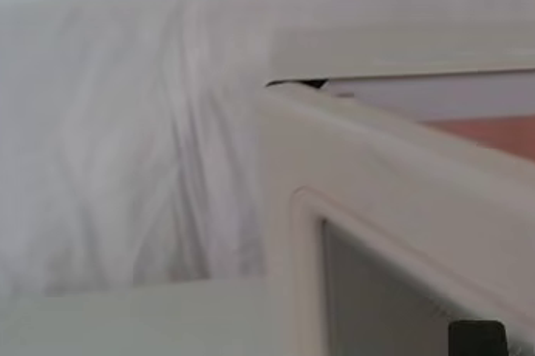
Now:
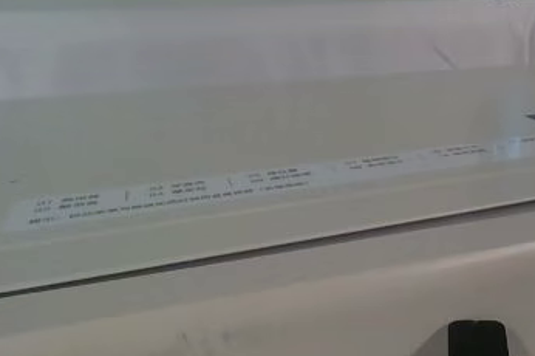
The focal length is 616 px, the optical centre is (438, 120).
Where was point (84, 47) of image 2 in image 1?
[330, 0]
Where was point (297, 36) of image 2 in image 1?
out of view
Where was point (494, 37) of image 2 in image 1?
out of view
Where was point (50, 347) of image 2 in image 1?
[425, 89]
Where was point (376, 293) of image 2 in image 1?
out of view
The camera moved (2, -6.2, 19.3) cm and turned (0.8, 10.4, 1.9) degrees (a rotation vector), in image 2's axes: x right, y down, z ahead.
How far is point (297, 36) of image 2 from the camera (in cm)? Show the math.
Match in image 1: out of view, so can't triangulate
Depth by eye ≈ 50.5 cm
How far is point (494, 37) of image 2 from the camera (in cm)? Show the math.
Match in image 1: out of view, so can't triangulate
Depth by eye ≈ 57.5 cm
